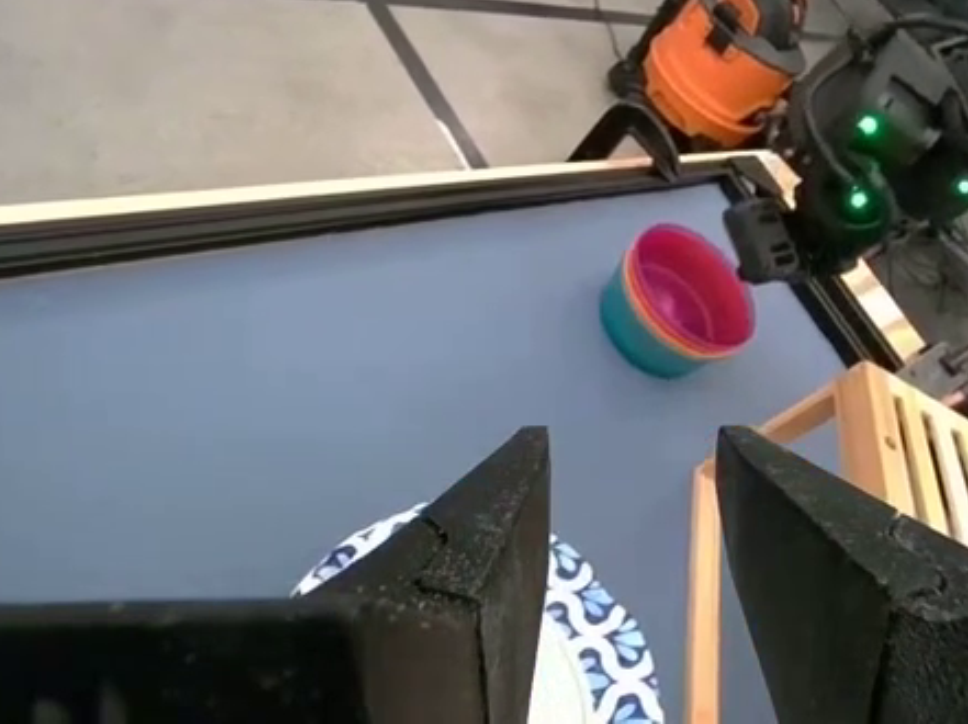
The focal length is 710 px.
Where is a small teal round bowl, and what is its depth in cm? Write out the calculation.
Pixel: (639, 347)
Endpoints: (606, 285), (677, 377)
Size in the image = √((677 − 606)² + (377 − 285)²) = 116 px
Real size ≈ 9.5 cm
Depth = focal length × real size / size in the image = 710 × 9.5 / 116 = 58.1 cm
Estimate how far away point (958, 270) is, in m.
2.872
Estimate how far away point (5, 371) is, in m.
0.343
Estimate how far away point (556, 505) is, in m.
0.468
